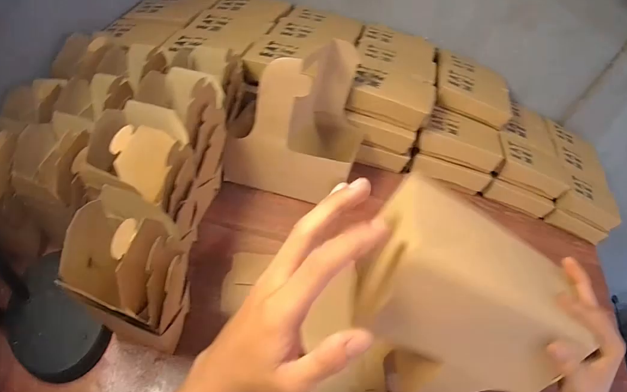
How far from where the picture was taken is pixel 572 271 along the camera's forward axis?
25.3 cm

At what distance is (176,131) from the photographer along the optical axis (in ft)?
1.149

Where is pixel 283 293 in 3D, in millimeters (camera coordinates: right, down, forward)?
(-18, 54, 204)

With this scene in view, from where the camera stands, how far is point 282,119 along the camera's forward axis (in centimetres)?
45.3

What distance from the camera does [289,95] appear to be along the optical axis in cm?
42.8

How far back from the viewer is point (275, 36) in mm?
592

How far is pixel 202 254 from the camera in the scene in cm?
48.7

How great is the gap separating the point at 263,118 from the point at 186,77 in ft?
0.378

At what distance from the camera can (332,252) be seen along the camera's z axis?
0.203 metres

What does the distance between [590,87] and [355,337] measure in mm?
797

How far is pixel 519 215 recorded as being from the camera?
2.058 ft

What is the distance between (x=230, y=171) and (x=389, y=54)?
1.110 ft

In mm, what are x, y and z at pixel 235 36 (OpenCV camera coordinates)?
(-140, -268, 569)

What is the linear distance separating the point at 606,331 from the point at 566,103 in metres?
0.650

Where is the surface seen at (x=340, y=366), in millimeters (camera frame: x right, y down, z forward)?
(13, 93, 187)

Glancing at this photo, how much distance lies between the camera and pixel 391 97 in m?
0.528
